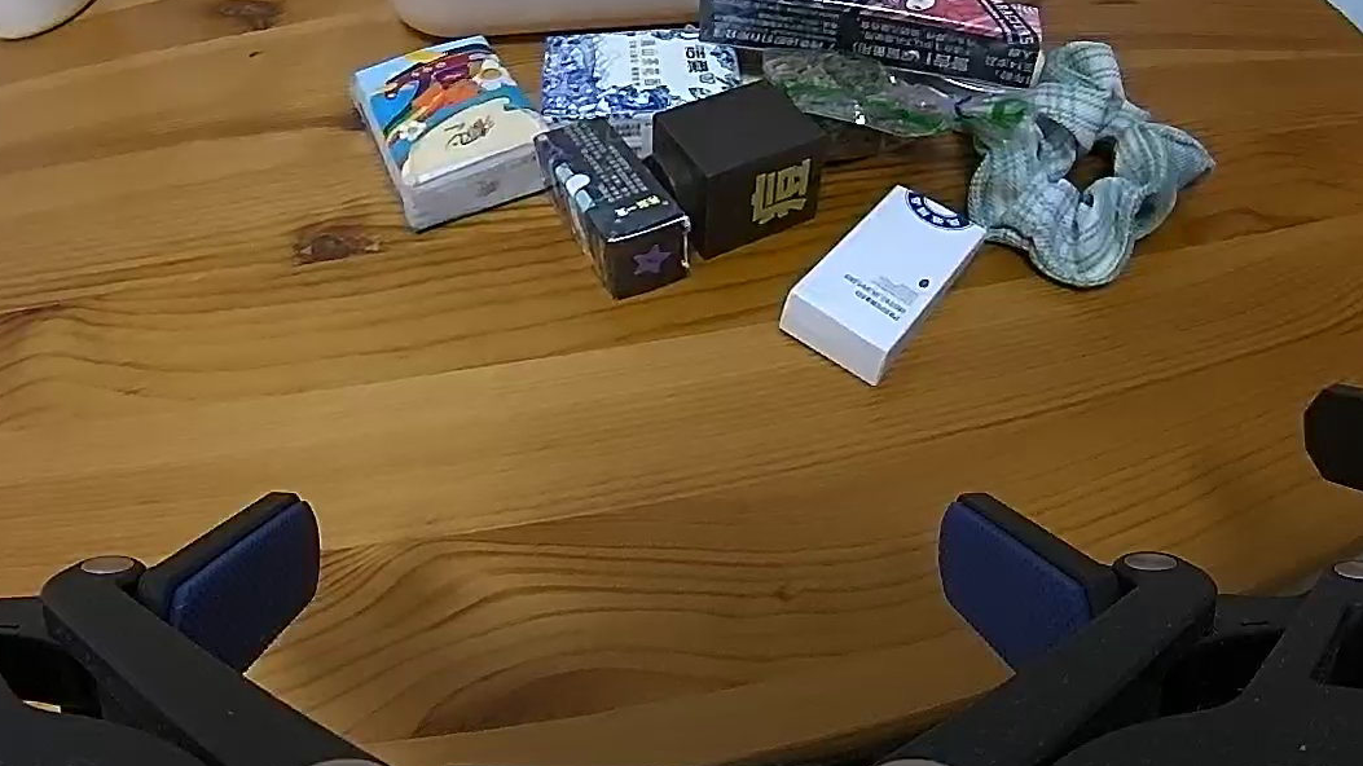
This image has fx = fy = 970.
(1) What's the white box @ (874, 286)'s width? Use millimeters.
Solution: 31
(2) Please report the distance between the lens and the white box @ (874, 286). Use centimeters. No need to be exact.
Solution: 25
